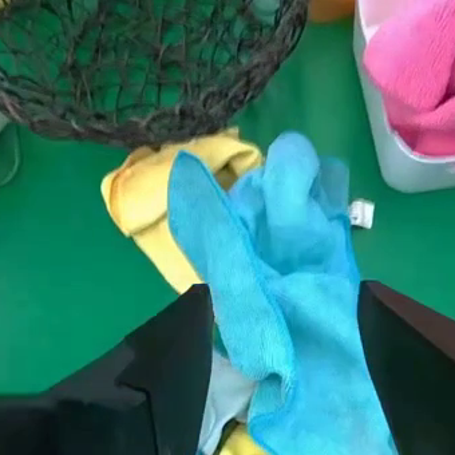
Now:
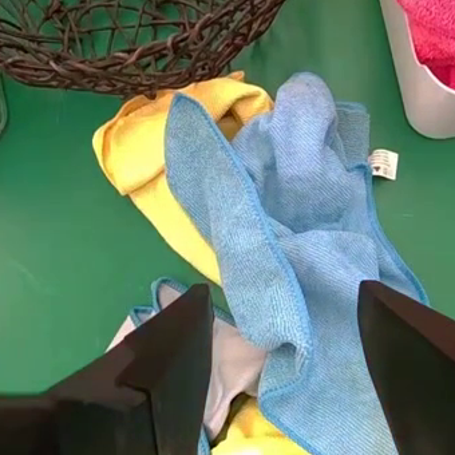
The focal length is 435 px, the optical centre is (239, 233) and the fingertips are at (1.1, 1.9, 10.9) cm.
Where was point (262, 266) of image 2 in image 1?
[254, 305]
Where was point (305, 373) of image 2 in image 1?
[289, 401]
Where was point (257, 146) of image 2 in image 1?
[250, 198]
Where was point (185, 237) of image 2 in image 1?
[183, 276]
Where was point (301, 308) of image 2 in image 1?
[287, 342]
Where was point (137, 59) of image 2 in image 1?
[148, 123]
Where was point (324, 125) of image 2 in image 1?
[309, 180]
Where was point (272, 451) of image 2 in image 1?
out of view
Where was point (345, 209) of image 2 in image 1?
[327, 254]
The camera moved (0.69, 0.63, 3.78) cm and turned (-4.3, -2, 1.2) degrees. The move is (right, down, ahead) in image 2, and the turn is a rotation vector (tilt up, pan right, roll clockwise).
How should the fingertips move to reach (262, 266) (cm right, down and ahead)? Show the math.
Same point in image 1: (254, 305)
Lens distortion: small
Corrected for the turn = (254, 305) rotated by (4.3, 2, -1.2) degrees = (270, 271)
Disparity in x = 270 - 262 = 8 px, too small to triangulate
Depth ≈ 26.5 cm
Right of the camera = (x - centre x) · depth / focal length = (262 - 239) · 26.5 / 435 = 1.4 cm
Down from the camera = (y - centre y) · depth / focal length = (266 - 233) · 26.5 / 435 = 2.0 cm
Offset = (right, down, depth) - fingertips = (1.4, 2.0, 26.5) - (1.1, 1.9, 10.9) = (0.3, 0.1, 15.6) cm
Between the fingers? no
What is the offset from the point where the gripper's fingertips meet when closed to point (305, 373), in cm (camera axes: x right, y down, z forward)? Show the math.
Same point in image 1: (289, 401)
Lens distortion: small, but the shift is too small to rely on once the turn is undone
Depth ≈ 25.1 cm
Right of the camera = (x - centre x) · depth / focal length = (305 - 239) · 25.1 / 435 = 3.8 cm
Down from the camera = (y - centre y) · depth / focal length = (373 - 233) · 25.1 / 435 = 8.1 cm
Offset = (right, down, depth) - fingertips = (3.8, 8.1, 25.1) - (1.1, 1.9, 10.9) = (2.7, 6.2, 14.2) cm
Between the fingers? no
